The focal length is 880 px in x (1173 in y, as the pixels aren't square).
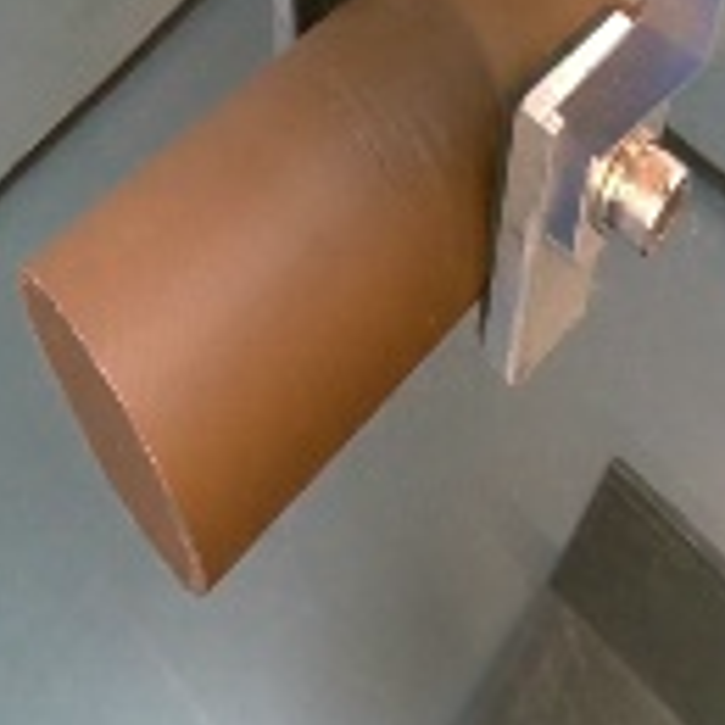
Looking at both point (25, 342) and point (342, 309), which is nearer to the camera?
point (342, 309)

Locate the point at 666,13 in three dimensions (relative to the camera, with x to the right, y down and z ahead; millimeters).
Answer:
(39, -33, 112)

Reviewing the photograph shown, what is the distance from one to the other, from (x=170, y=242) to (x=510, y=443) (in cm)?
22.0

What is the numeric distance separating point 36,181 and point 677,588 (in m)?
0.28

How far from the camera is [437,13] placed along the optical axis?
13.3cm

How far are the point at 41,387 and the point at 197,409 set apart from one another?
0.809ft

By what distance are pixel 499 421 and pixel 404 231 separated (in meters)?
0.20

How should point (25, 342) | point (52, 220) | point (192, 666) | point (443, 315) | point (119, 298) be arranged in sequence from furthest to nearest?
point (52, 220) → point (25, 342) → point (192, 666) → point (443, 315) → point (119, 298)

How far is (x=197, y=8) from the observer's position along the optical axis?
0.41 meters

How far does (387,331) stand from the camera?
12.5 centimetres

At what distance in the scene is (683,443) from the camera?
12.36 inches

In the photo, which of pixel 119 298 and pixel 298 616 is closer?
pixel 119 298

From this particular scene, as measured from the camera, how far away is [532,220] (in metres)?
0.12

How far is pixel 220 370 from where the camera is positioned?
0.367ft

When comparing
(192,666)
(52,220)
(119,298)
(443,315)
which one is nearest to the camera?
(119,298)

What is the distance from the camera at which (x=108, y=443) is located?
0.12 m

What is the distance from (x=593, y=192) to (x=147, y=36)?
31.7cm

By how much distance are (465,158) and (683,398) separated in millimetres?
219

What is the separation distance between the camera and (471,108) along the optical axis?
131mm

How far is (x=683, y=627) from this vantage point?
266 millimetres

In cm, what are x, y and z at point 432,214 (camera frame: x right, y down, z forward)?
(1.0, -1.6, 12.7)

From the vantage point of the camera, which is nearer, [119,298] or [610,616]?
[119,298]

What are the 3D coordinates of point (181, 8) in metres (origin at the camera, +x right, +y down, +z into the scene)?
(-0.084, -0.123, 0.407)
